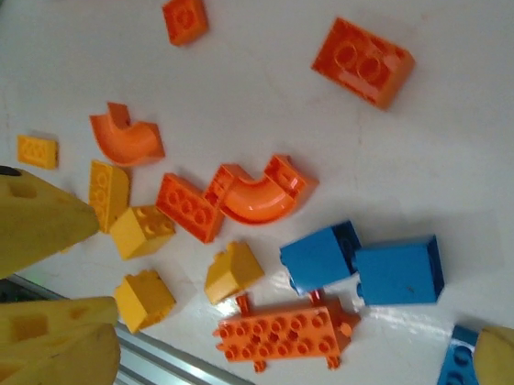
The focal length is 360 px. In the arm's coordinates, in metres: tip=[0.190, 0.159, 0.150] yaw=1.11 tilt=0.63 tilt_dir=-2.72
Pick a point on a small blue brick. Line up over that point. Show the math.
Small blue brick: at (400, 272)
Going straight down, the gripper lands at: (397, 263)
Error right in the image ≈ 0.002 m
Error up in the image ≈ -0.004 m
Image right, in the arm's axes = (cos(yaw), sin(yaw)) = (cos(1.11), sin(1.11)) = (0.445, 0.896)
Image up, in the arm's axes = (-sin(yaw), cos(yaw)) = (-0.896, 0.445)
Move = error right × image right + error up × image up = 0.002 × (0.445, 0.896) + (-0.004) × (-0.896, 0.445) = (0.004, 0.000) m
New position = tip + move = (0.190, 0.159) + (0.004, 0.000) = (0.194, 0.159) m
Distance to move = √(0.004² + 0.000²) = 0.004 m
Lined up before moving (within 0.02 m)? 0.004 < 0.02, so yes
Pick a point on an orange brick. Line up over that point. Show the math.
Orange brick: at (370, 66)
Going straight down, the gripper lands at: (397, 263)
Error right in the image ≈ -0.019 m
Error up in the image ≈ 0.106 m
Image right, in the arm's axes = (cos(yaw), sin(yaw)) = (cos(1.11), sin(1.11)) = (0.445, 0.896)
Image up, in the arm's axes = (-sin(yaw), cos(yaw)) = (-0.896, 0.445)
Move = error right × image right + error up × image up = -0.019 × (0.445, 0.896) + 0.106 × (-0.896, 0.445) = (-0.103, 0.030) m
New position = tip + move = (0.190, 0.159) + (-0.103, 0.030) = (0.087, 0.189) m
Distance to move = √((-0.103)² + 0.030²) = 0.107 m
Lined up before moving (within 0.02 m)? 0.107 ≥ 0.02, so no
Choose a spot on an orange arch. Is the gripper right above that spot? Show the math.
Orange arch: at (129, 145)
Going straight down, the gripper lands at: (397, 263)
Error right in the image ≈ -0.236 m
Error up in the image ≈ 0.074 m
Image right, in the arm's axes = (cos(yaw), sin(yaw)) = (cos(1.11), sin(1.11)) = (0.445, 0.896)
Image up, in the arm's axes = (-sin(yaw), cos(yaw)) = (-0.896, 0.445)
Move = error right × image right + error up × image up = -0.236 × (0.445, 0.896) + 0.074 × (-0.896, 0.445) = (-0.171, -0.179) m
New position = tip + move = (0.190, 0.159) + (-0.171, -0.179) = (0.019, -0.020) m
Distance to move = √((-0.171)² + (-0.179)²) = 0.248 m
Lined up (within 0.02 m)? 0.248 ≥ 0.02, so no
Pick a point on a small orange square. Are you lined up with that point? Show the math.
Small orange square: at (184, 12)
Going straight down, the gripper lands at: (397, 263)
Error right in the image ≈ -0.170 m
Error up in the image ≈ 0.172 m
Image right, in the arm's axes = (cos(yaw), sin(yaw)) = (cos(1.11), sin(1.11)) = (0.445, 0.896)
Image up, in the arm's axes = (-sin(yaw), cos(yaw)) = (-0.896, 0.445)
Move = error right × image right + error up × image up = -0.170 × (0.445, 0.896) + 0.172 × (-0.896, 0.445) = (-0.230, -0.076) m
New position = tip + move = (0.190, 0.159) + (-0.230, -0.076) = (-0.040, 0.083) m
Distance to move = √((-0.230)² + (-0.076)²) = 0.242 m
Lined up (within 0.02 m)? 0.242 ≥ 0.02, so no
